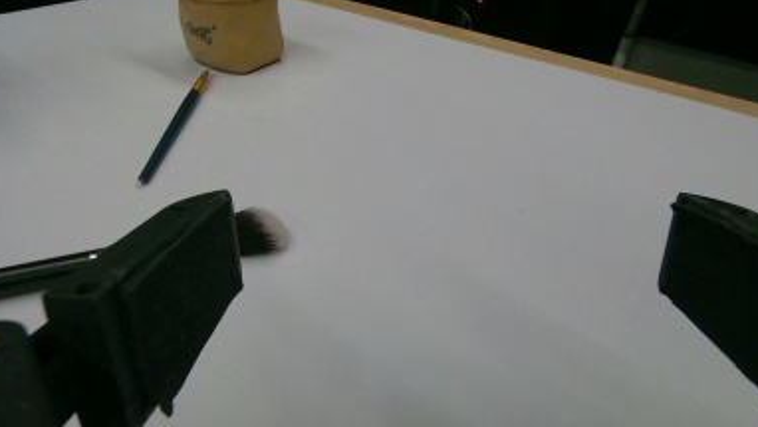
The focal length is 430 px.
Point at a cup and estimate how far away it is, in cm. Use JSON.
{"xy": [231, 26], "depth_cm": 33.5}
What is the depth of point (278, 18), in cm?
36.6
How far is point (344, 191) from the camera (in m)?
0.243
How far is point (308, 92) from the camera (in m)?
0.338
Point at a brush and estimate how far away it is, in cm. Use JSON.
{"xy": [32, 277], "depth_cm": 17.6}
